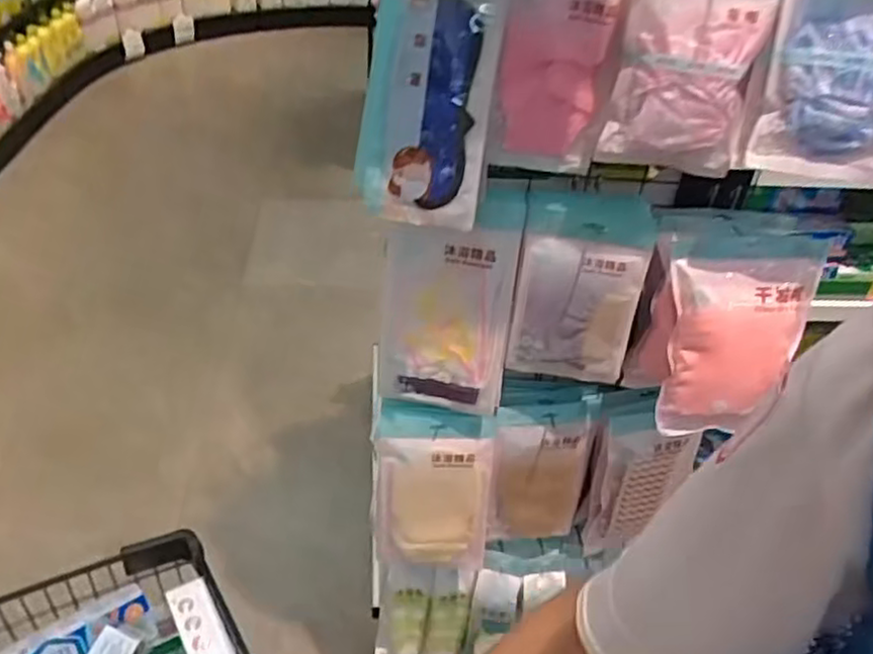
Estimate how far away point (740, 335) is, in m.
0.763
